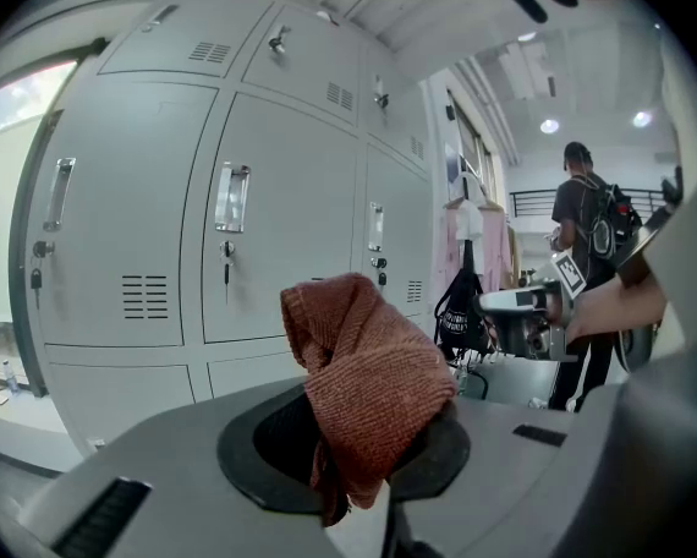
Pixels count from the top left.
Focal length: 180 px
Operator: Is the point at (365,167) in front of the point at (477,348), as seen from the camera?
Options: No | Yes
Robot: Yes
Operator: Is the point at (236,231) in front of the point at (438,266), as seen from the camera?
Options: Yes | No
Robot: Yes
Operator: Is the point at (246,131) in front of the point at (391,152), as seen from the camera?
Options: No | Yes
Robot: Yes
Operator: From where this photo was taken, how far away is the point at (184,344)?
Options: 19.4 cm | 12.3 cm
Robot: 19.4 cm
